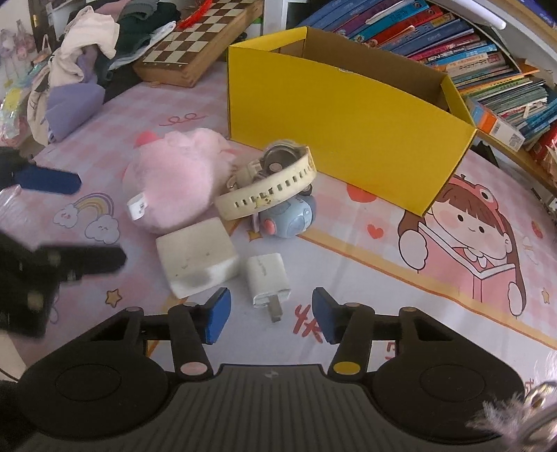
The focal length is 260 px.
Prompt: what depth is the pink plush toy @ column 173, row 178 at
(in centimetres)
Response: Around 16.5 cm.

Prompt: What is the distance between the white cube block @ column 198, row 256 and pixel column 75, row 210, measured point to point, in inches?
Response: Approximately 6.9 in.

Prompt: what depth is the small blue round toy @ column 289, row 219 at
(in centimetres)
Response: It's roughly 19.4 cm from the lens.

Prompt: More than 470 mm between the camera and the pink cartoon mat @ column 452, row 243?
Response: No

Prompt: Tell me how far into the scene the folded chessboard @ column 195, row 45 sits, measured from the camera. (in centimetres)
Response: It's roughly 36.2 cm from the lens.

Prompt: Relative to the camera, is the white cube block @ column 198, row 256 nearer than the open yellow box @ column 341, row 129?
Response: Yes

